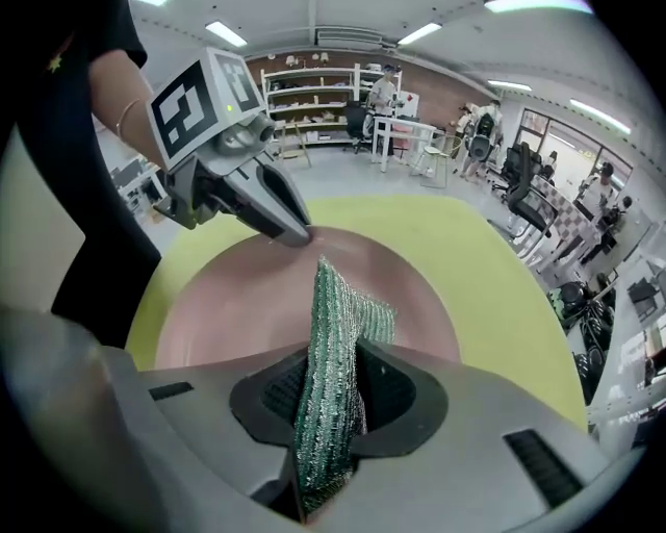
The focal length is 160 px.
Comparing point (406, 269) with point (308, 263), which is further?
point (308, 263)

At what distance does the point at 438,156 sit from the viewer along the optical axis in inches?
64.83

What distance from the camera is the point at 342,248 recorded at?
0.16 m

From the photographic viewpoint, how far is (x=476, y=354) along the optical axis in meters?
0.12

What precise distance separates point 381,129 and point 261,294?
10.021 feet

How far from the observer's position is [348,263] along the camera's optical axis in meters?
0.15

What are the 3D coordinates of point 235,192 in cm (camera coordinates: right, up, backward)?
(-8.7, 6.0, -10.7)

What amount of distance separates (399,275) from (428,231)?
0.487 ft

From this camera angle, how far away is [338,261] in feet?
0.51

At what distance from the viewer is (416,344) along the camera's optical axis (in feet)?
0.38

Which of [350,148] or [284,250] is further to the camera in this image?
[350,148]

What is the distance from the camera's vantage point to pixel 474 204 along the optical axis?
1.80 meters

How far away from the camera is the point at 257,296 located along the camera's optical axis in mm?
165

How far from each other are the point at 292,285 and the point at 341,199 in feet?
0.65

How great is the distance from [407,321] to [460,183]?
3365mm

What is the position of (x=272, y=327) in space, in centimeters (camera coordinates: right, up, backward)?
(-7.3, -6.6, -15.1)

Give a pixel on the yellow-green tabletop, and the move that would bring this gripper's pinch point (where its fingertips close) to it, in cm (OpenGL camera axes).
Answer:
(480, 281), offset (19.3, 3.1, -6.3)

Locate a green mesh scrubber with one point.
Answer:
[335, 345]
